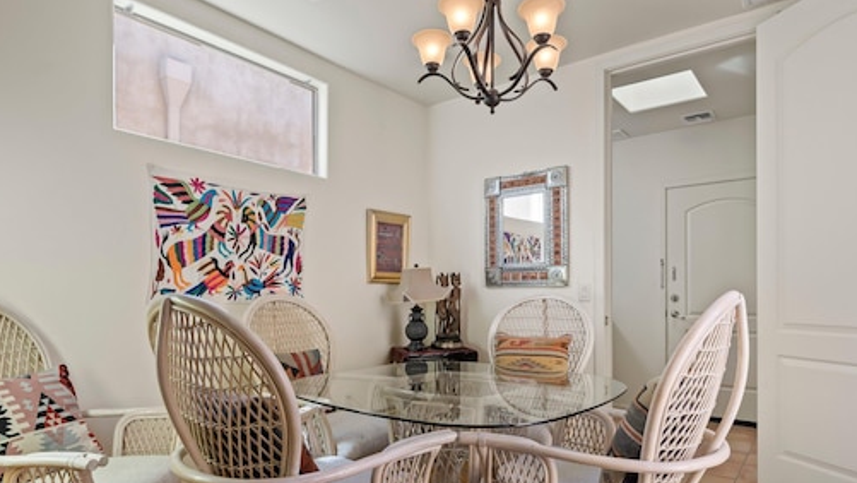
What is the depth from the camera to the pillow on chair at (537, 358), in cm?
241.6
